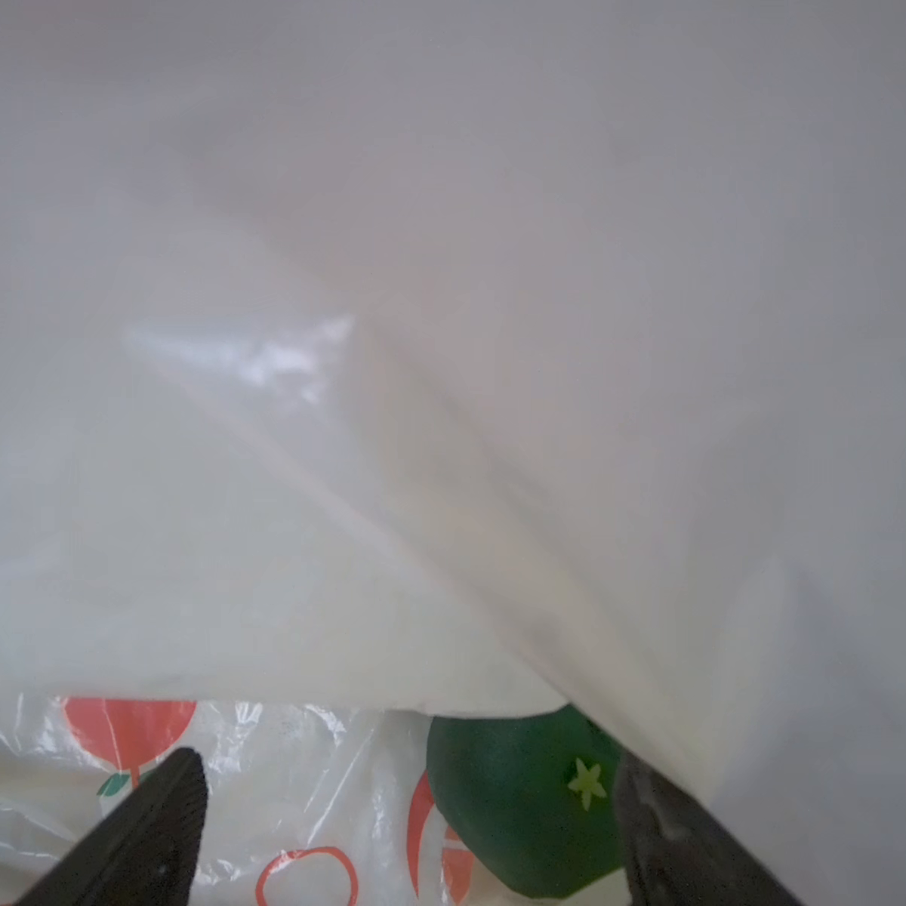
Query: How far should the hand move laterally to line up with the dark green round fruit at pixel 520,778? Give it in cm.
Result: Right: 2.9 cm
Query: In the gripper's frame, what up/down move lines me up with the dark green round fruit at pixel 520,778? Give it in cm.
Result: Down: 3.4 cm
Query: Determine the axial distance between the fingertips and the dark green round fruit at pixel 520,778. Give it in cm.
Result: 2.1 cm
